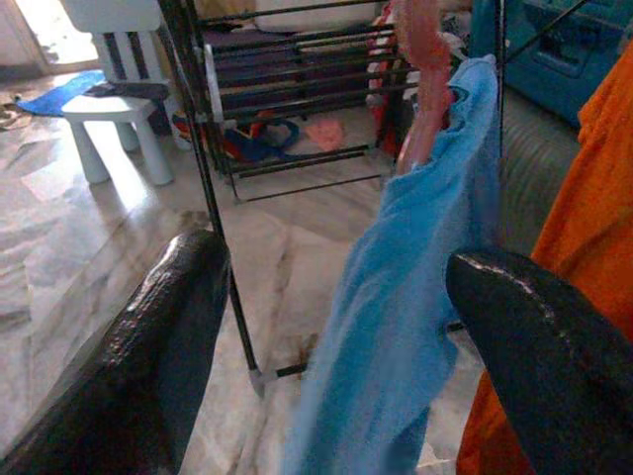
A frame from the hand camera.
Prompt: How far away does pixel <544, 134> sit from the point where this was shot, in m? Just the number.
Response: 0.767

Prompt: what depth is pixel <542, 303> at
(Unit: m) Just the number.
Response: 0.069

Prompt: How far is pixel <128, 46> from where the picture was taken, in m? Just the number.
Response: 1.327

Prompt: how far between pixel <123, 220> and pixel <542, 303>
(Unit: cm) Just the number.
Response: 136.3

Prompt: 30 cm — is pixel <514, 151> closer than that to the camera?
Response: No.

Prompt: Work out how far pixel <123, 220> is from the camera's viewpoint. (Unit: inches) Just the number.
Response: 49.5

